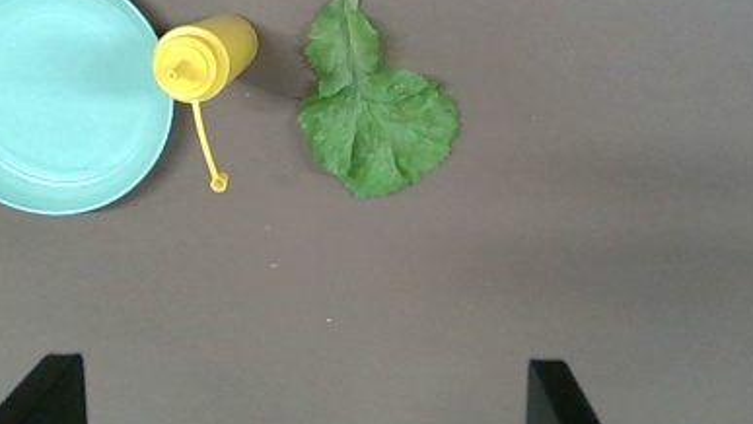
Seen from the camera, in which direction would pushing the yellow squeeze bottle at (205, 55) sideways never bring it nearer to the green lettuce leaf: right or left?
Left

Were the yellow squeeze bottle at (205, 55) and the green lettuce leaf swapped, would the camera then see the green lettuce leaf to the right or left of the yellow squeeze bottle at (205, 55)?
Left

